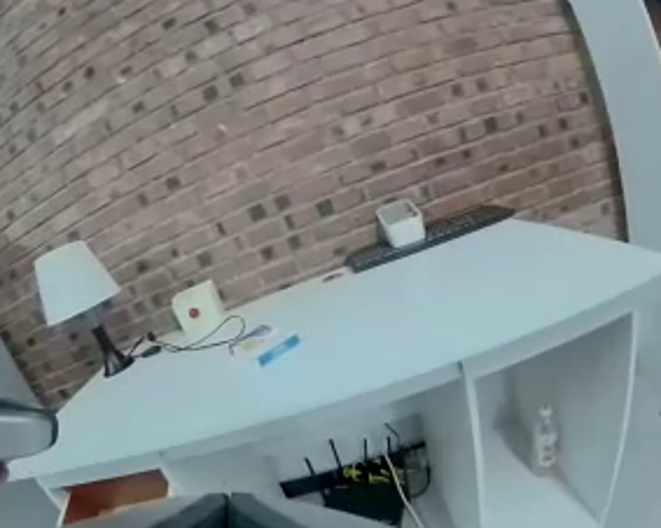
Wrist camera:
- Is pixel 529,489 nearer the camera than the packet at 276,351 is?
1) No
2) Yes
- 1
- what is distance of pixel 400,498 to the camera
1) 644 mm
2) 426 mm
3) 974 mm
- 3
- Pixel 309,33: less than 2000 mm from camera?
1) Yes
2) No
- 1
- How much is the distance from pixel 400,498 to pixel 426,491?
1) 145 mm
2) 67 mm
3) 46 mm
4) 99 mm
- 4
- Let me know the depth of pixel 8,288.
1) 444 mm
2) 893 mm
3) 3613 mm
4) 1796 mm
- 2
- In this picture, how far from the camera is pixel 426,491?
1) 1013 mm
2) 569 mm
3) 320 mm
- 1
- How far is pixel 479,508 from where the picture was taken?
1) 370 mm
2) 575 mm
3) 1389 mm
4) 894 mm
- 2
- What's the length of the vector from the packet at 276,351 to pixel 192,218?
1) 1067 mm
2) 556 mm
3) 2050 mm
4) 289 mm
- 2
